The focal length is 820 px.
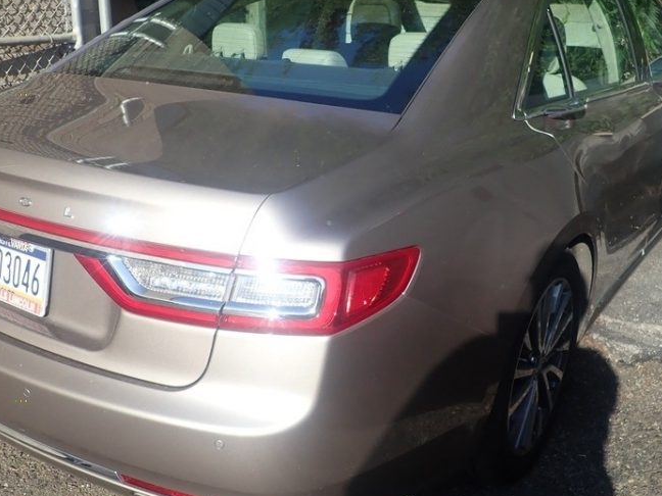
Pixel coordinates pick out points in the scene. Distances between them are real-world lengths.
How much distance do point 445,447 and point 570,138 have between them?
1131 millimetres

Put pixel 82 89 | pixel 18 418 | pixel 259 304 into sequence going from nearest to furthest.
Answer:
1. pixel 259 304
2. pixel 18 418
3. pixel 82 89

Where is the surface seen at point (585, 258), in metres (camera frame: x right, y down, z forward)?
(0.89, 0.04, 2.91)

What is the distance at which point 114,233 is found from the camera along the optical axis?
5.93 feet

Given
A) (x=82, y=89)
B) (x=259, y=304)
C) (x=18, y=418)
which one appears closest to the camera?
(x=259, y=304)

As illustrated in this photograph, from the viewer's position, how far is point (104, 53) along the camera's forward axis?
2949 mm

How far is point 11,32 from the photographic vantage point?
189 inches

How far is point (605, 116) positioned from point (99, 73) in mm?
1791

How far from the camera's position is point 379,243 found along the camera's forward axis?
5.98 ft

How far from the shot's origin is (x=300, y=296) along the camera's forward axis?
174 cm

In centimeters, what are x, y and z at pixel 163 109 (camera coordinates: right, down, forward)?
(-46, -38, 226)

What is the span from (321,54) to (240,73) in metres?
0.27

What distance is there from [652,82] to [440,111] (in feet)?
5.96

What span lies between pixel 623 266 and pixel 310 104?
1.85 metres

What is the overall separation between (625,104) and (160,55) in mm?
1784

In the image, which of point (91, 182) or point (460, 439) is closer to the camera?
point (91, 182)

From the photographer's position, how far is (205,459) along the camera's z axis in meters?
1.82

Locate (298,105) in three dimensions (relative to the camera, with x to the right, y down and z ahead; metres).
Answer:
(-0.09, -0.39, 2.26)

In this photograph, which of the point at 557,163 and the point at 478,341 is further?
the point at 557,163

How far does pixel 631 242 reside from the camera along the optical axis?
11.5 ft

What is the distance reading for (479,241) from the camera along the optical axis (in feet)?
6.97

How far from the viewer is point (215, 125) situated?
2127 mm

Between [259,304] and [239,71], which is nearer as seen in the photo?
[259,304]
